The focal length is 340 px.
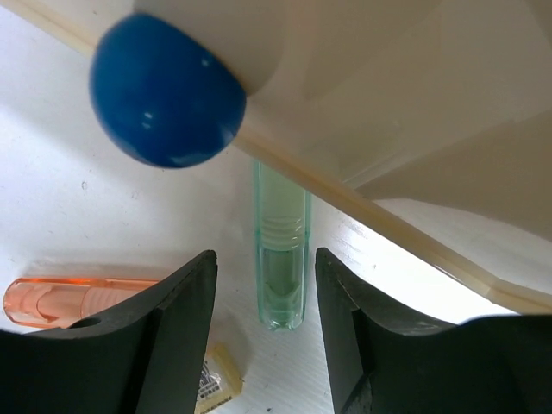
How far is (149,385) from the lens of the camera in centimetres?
7.0

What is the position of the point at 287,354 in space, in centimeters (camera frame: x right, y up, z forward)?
(0.5, -6.6, 15.5)

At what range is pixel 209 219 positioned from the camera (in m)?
0.15

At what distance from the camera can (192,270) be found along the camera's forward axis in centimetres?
11.3

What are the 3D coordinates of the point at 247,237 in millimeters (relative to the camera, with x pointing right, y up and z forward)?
(-14, -13, 155)

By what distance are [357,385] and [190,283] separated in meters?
0.06

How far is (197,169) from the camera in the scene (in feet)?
0.51

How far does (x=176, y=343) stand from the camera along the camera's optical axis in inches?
3.47

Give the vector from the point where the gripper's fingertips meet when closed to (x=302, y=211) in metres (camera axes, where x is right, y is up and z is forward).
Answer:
(0.016, 0.018, 0.001)

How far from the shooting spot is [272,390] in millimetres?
154

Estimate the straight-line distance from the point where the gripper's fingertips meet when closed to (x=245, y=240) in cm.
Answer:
1.2

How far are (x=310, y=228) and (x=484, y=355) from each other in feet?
0.40

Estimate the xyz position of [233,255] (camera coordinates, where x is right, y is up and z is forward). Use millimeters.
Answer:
(-20, -21, 155)

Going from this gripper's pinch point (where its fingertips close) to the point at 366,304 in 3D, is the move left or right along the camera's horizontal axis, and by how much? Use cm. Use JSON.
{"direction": "right", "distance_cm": 2.7}

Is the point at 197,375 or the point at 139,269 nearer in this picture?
the point at 197,375

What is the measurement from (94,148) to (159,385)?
118 mm

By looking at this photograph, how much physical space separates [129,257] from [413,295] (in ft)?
0.43

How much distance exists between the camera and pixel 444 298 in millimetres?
157

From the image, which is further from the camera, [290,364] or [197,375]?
[290,364]

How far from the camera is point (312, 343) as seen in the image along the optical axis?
0.509ft

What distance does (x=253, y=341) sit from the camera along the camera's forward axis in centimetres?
15.4

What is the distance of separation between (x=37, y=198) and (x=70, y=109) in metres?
0.04

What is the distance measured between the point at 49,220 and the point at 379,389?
15.5 centimetres

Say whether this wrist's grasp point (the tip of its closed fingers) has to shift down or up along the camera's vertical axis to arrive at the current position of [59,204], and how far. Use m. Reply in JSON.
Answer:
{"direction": "up", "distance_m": 0.021}

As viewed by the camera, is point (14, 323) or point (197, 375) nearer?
point (197, 375)
